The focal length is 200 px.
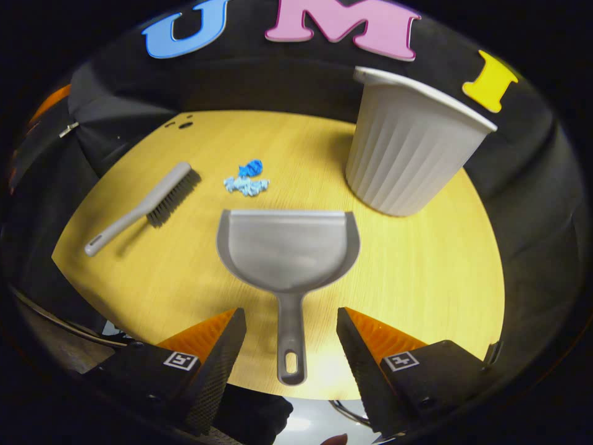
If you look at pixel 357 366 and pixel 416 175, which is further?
pixel 416 175

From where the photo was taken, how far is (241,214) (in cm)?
31.0

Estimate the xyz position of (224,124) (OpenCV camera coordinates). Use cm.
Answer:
(-23.4, -36.9, 54.8)

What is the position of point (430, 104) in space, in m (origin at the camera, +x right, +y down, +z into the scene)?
(0.151, -0.149, 0.143)

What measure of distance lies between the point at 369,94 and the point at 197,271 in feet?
1.27

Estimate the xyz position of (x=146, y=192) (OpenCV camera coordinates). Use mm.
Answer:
(-356, -84, 366)

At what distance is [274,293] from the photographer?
235mm

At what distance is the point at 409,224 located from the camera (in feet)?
1.10

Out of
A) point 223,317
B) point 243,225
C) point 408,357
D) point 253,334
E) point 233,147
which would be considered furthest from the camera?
point 233,147

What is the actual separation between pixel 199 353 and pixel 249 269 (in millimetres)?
202

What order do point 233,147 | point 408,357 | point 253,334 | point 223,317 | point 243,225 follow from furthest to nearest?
1. point 233,147
2. point 243,225
3. point 253,334
4. point 223,317
5. point 408,357

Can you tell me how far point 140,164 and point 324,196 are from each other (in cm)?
55.1

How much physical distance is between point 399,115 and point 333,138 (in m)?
0.34

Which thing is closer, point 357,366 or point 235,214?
point 357,366

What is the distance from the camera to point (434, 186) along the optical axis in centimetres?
25.1

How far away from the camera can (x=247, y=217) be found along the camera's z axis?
31.1 cm

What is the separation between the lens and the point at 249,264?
0.28 meters

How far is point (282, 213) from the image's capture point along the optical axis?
1.029 feet

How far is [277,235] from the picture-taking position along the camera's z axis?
30.4cm

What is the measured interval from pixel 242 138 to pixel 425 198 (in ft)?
1.57

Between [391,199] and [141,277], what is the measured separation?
0.45 metres

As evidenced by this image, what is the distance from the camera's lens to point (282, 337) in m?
0.18

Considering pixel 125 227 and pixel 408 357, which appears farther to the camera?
pixel 125 227
